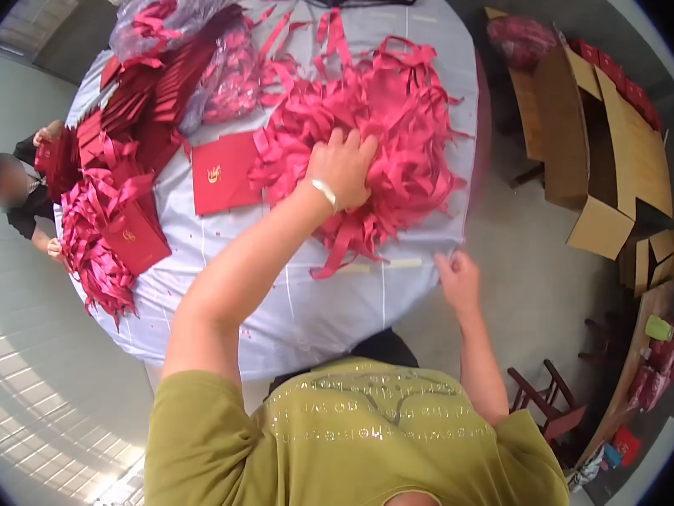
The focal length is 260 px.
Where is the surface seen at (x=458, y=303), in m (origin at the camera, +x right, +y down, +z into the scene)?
(0.194, 0.080, 0.377)

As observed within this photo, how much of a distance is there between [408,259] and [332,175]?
0.192 meters

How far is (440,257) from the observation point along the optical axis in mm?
412

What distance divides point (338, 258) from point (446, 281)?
18.0 cm

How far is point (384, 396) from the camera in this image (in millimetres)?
243

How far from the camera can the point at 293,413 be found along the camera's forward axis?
0.665 feet

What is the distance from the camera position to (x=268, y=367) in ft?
1.482

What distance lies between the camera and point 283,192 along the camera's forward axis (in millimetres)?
365

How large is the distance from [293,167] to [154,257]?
36.8 cm

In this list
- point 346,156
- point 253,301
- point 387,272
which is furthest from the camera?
point 387,272

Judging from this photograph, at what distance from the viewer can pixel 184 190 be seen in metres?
0.437

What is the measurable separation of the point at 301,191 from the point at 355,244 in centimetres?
12.8

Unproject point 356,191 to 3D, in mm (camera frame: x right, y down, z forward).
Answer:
(27, -83, 342)

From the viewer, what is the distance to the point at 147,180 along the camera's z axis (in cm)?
41.2

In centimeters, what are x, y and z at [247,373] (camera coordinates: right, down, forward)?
(-17.7, 24.1, 45.5)

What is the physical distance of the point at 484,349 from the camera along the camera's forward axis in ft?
1.120

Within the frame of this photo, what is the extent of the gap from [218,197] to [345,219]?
0.779 feet

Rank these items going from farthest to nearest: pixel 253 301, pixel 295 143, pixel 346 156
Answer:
pixel 295 143 > pixel 346 156 > pixel 253 301

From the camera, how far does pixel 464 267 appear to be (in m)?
0.388

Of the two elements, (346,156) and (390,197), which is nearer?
(346,156)

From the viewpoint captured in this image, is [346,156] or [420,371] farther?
[346,156]

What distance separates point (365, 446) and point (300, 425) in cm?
6.0

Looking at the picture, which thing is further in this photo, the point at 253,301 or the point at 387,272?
the point at 387,272
